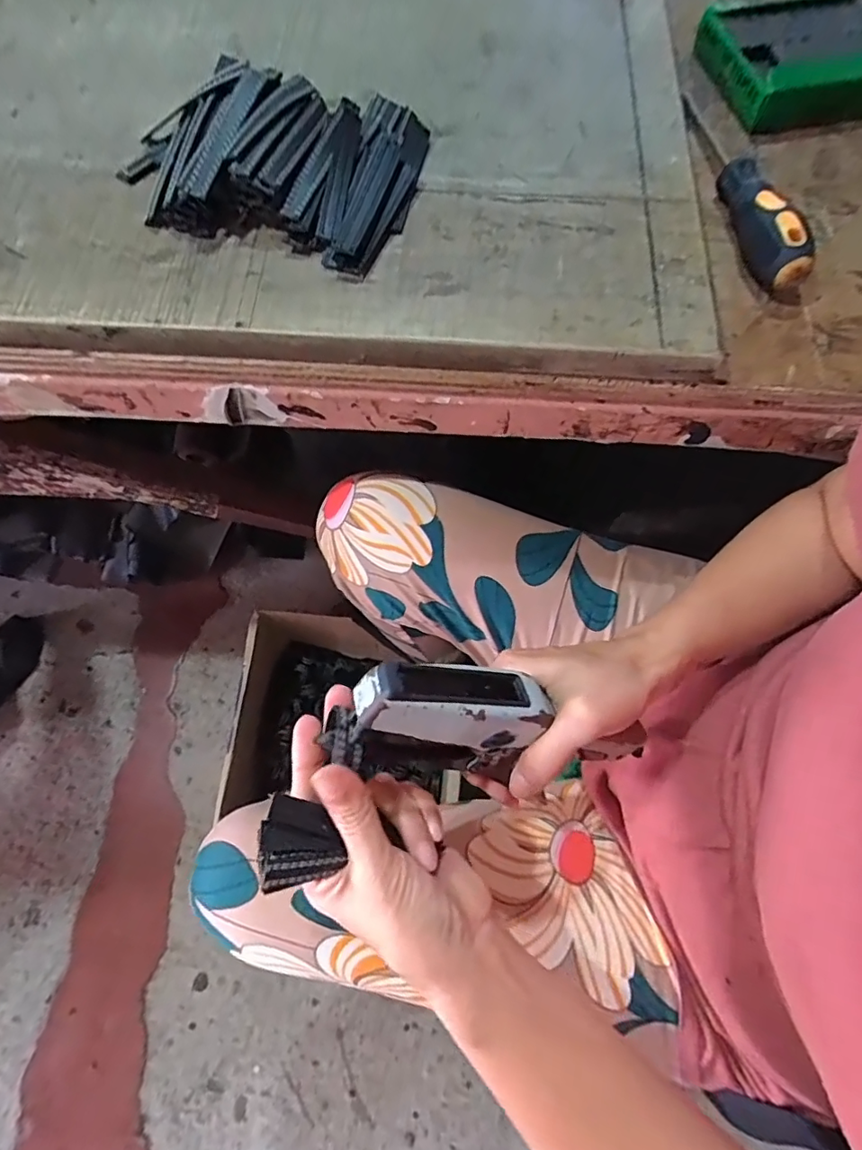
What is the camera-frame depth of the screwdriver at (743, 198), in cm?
36.2
